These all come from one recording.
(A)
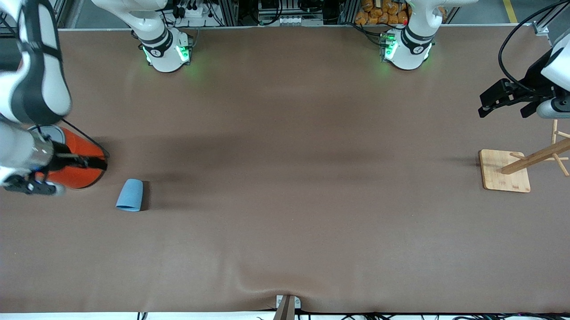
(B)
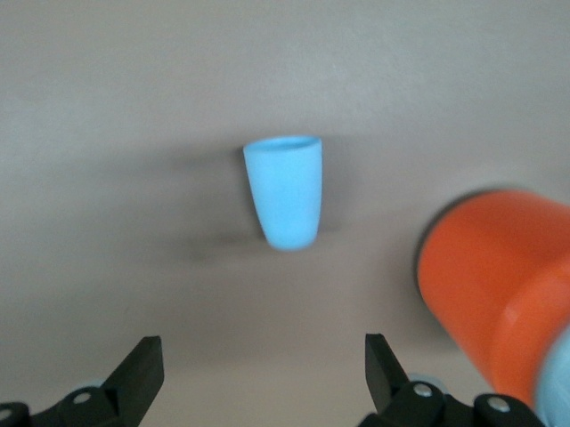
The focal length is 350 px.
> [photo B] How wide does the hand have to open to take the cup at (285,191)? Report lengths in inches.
About 2.8 inches
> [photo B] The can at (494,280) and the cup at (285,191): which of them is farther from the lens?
The cup
